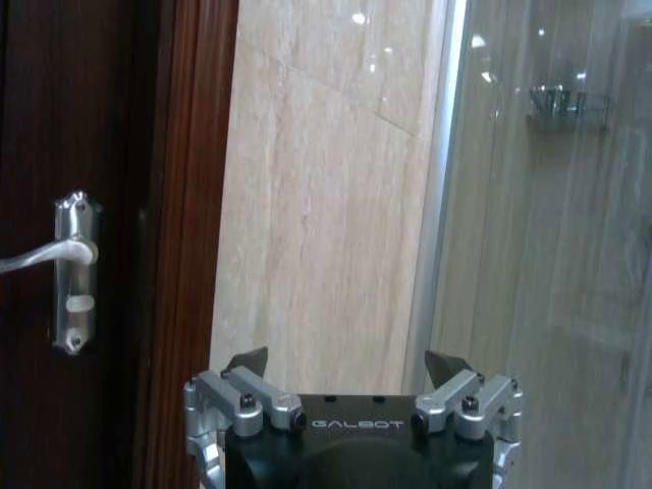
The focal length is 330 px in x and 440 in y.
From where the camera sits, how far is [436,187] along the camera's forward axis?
0.76 metres

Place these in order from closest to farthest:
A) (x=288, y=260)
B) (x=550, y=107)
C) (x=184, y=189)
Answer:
(x=184, y=189) < (x=288, y=260) < (x=550, y=107)

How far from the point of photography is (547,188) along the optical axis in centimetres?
64.8

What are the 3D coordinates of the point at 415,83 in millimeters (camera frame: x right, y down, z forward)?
(177, -262, 696)

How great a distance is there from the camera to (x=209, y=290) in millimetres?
414

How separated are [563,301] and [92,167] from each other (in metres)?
0.78

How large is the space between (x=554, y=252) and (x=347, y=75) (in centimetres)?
46.5

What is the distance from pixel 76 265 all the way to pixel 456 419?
47.1 cm

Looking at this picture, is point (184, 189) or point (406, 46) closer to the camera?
point (184, 189)

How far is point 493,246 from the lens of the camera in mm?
703

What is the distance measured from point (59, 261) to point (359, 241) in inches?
17.70

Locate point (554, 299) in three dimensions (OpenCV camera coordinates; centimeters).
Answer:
(42.6, 7.2, 62.5)

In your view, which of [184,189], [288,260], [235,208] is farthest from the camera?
[288,260]

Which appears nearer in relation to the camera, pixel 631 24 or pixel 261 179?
pixel 261 179

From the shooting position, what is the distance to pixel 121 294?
0.44 meters

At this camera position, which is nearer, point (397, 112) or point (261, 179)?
point (261, 179)

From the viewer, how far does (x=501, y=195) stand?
0.70 m

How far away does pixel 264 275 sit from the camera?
0.50 meters

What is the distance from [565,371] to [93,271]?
2.559 ft

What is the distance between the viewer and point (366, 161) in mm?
615

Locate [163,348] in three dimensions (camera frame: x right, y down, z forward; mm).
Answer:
(-200, 90, 393)

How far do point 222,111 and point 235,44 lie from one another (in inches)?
2.98

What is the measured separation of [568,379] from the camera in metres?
0.60
